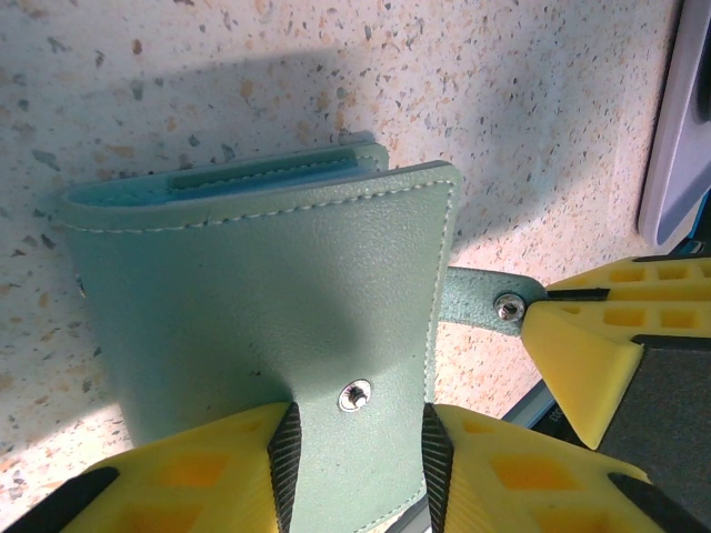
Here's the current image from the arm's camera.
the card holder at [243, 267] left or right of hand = left
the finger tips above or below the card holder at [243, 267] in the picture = below
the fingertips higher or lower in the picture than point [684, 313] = lower
